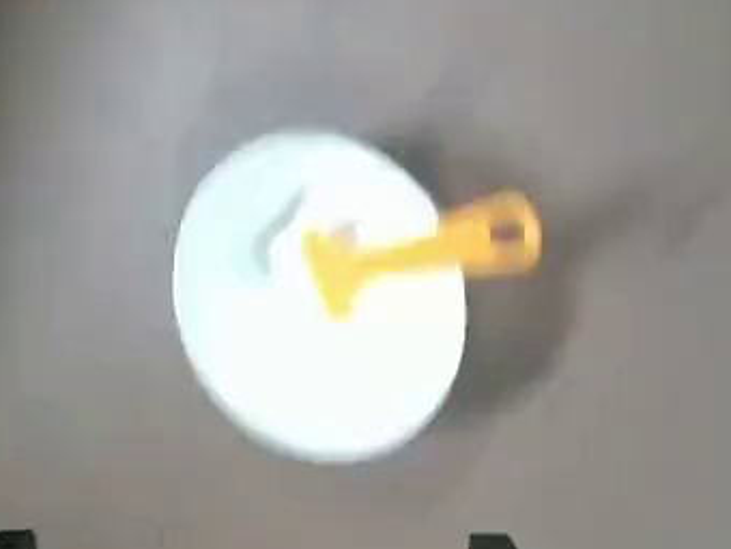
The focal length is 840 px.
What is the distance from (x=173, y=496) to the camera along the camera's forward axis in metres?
0.414

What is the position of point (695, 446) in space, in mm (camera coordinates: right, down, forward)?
(122, 64, 320)

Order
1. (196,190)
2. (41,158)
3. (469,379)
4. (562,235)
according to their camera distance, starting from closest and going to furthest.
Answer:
(562,235)
(469,379)
(196,190)
(41,158)

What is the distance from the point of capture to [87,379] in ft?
1.376

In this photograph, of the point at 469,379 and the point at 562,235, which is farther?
the point at 469,379

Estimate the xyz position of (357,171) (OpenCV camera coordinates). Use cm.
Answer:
(-0.3, -3.9, 31.3)

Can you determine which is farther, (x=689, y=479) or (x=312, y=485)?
(x=312, y=485)

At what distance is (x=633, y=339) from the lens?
1.050ft

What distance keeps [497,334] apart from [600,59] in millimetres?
112

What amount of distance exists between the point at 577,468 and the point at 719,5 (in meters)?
0.179

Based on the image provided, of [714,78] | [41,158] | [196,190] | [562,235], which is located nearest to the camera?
[714,78]

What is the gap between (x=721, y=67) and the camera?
291 millimetres

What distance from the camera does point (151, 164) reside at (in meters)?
0.380

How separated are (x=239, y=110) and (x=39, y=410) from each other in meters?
0.202

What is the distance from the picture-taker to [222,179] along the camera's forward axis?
12.74 inches

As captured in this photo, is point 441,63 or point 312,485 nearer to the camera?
point 441,63

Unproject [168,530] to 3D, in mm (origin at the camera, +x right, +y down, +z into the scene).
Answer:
(-100, 130, 419)

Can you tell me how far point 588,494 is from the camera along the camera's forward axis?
33.9cm

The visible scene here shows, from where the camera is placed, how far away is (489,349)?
341 mm

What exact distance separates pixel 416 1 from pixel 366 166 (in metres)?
0.070

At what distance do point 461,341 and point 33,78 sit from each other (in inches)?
9.59

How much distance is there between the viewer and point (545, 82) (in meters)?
0.312

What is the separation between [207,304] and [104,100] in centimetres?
11.8
